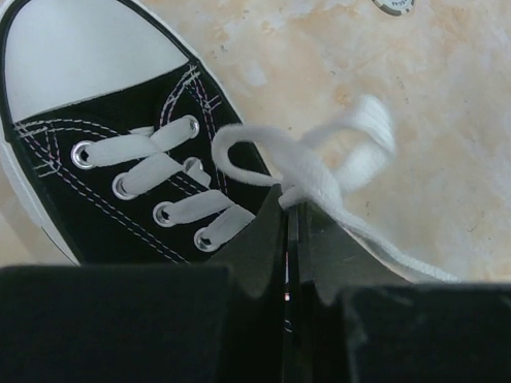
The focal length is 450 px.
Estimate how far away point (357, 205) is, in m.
0.246
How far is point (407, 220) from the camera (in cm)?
26.0
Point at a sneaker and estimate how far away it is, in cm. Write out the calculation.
Location: (109, 106)
Opposite edges: (19, 196), (199, 57)
Span in the image = sqrt((199 - 19)^2 + (196 - 57)^2) = 227 px
Physical span: about 8.6 cm
Depth = focal length * physical span / span in the image = 450 * 8.6 / 227 = 17.0 cm
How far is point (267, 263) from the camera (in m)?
0.082
